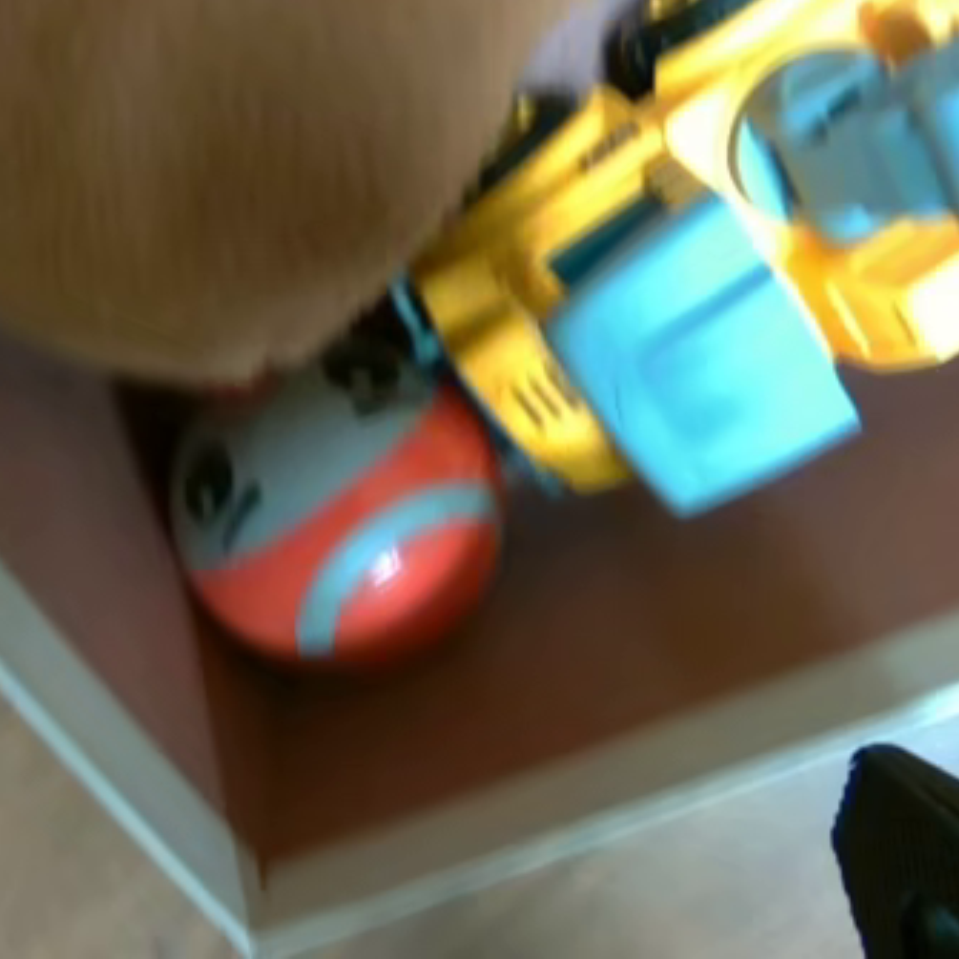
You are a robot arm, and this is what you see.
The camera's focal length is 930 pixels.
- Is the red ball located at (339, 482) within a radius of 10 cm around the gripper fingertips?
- Yes
